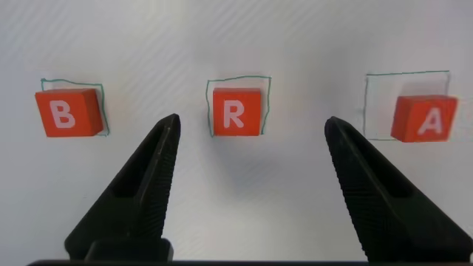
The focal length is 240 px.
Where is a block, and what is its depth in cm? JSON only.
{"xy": [69, 109], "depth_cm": 14.6}
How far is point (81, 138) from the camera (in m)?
0.168
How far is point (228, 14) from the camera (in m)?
0.144
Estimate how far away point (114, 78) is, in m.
0.156
